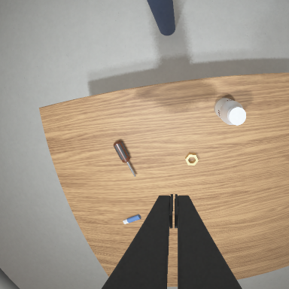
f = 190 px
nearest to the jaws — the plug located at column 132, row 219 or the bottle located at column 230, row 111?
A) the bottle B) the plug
A
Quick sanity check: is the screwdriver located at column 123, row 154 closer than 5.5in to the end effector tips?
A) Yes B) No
B
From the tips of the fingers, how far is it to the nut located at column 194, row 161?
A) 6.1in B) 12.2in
B
